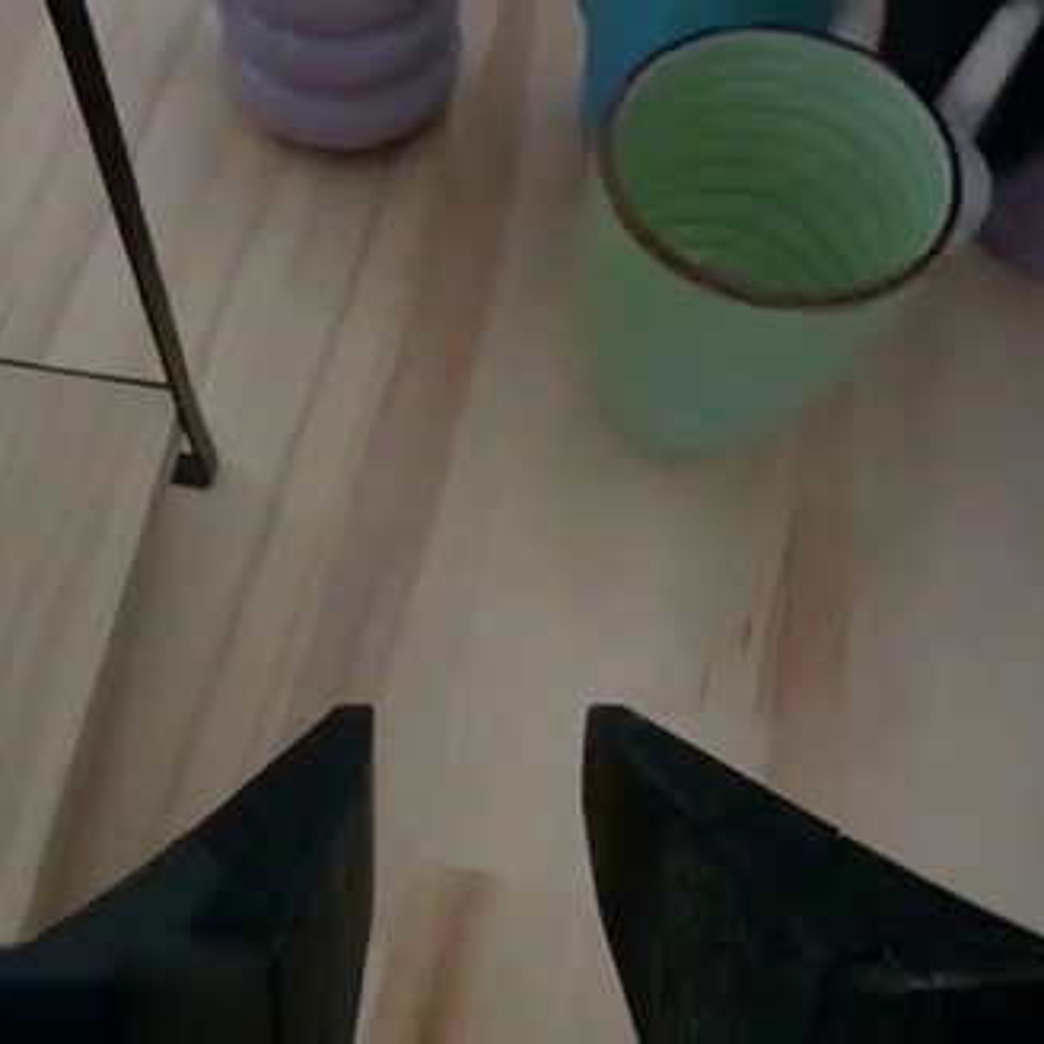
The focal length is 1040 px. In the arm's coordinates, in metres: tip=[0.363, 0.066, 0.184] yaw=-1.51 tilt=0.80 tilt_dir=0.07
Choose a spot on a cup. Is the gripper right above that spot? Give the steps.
Cup: pixel (771, 205)
Where the gripper would land: (455, 959)
Offset right in the picture ≈ 0.095 m
Offset up in the picture ≈ 0.197 m
Picture right, in the arm's axes = (cos(yaw), sin(yaw)) = (cos(-1.51), sin(-1.51)) = (0.061, -0.998)
Picture up, in the arm's axes = (-sin(yaw), cos(yaw)) = (0.998, 0.061)
Move = offset right × picture right + offset up × picture up = 0.095 × (0.061, -0.998) + 0.197 × (0.998, 0.061) = (0.202, -0.083) m
New position = tip + move = (0.363, 0.066) + (0.202, -0.083) = (0.565, -0.017) m
Distance to move = √(0.202² + (-0.083)²) = 0.218 m
Lined up (within 0.02 m)? 0.218 ≥ 0.02, so no
